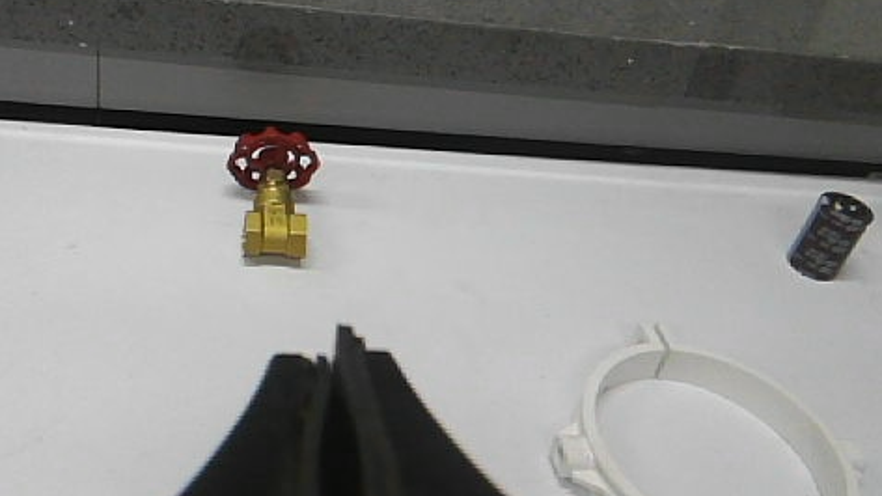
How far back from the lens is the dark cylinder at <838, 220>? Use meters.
0.521 meters
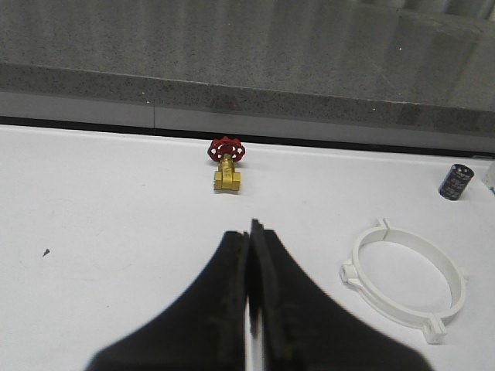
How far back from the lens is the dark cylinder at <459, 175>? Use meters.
0.524 meters
